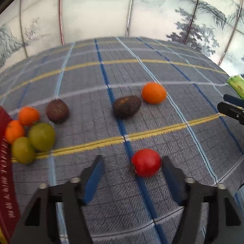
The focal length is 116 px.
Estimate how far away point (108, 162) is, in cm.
12.9
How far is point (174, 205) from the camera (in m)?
0.106
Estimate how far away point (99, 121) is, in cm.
15.9
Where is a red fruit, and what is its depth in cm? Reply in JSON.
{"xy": [146, 162], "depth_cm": 10.8}
